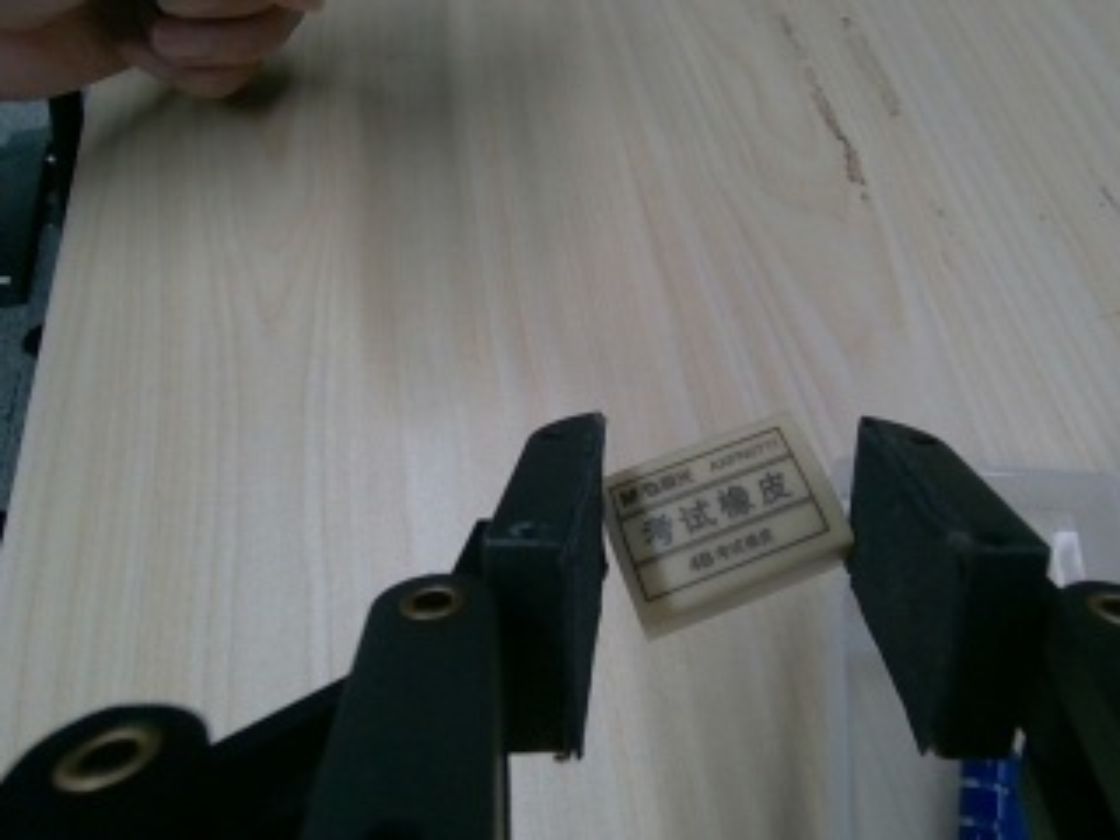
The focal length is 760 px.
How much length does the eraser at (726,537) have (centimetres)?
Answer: 2.6 centimetres
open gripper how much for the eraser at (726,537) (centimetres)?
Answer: 1.8 centimetres
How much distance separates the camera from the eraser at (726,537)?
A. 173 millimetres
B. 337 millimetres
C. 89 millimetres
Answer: C
